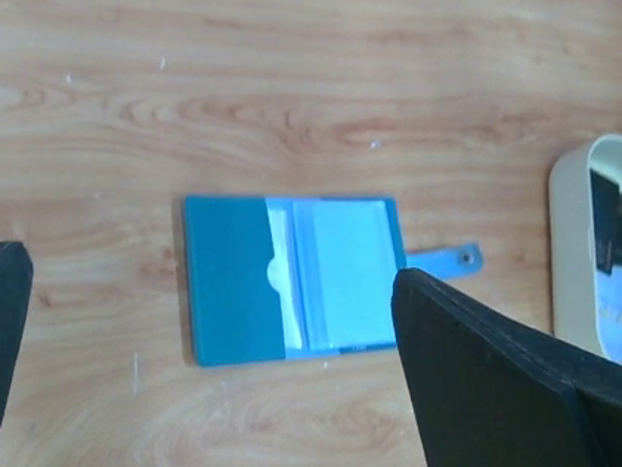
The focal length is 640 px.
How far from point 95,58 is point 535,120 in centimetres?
36.4

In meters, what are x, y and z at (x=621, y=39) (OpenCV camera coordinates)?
(0.287, -0.184, 0.638)

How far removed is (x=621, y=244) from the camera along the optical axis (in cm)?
55.3

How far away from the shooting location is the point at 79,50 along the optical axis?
15.22 inches

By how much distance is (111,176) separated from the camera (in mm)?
379

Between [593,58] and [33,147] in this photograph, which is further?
[593,58]

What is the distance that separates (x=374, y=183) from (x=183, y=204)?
14.7cm

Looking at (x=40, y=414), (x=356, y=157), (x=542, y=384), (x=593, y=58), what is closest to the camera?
(x=542, y=384)

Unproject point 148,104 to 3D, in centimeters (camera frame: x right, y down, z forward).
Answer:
(-10.6, -8.4, 40.1)

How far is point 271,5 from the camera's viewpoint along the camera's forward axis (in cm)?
46.3

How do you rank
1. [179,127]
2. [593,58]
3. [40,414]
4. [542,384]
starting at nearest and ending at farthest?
[542,384] → [40,414] → [179,127] → [593,58]

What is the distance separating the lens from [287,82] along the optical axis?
45.5cm

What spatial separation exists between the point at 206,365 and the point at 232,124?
16.0cm

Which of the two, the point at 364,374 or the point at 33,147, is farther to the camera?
the point at 364,374

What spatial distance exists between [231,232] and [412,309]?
268mm

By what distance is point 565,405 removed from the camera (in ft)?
0.284

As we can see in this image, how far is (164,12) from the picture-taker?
42.1cm

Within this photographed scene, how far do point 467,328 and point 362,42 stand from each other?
16.30 inches

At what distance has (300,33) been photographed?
1.542 ft

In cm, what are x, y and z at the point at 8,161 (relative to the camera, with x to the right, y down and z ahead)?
(-17.8, -4.2, 35.1)

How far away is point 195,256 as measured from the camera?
1.260ft

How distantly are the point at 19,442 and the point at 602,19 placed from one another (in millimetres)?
610

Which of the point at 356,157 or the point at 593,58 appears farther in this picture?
the point at 593,58
